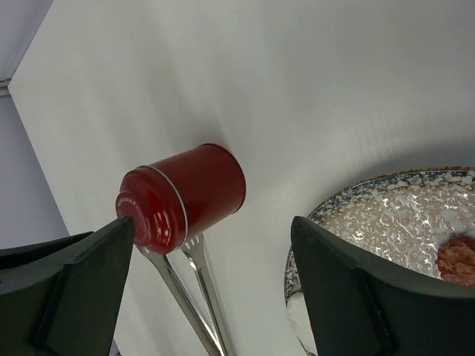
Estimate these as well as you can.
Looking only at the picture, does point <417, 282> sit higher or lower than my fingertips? Point <417, 282> is lower in the picture.
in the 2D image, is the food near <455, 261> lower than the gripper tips Yes.
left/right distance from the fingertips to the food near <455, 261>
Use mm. For the food near <455, 261>: 163 mm right.
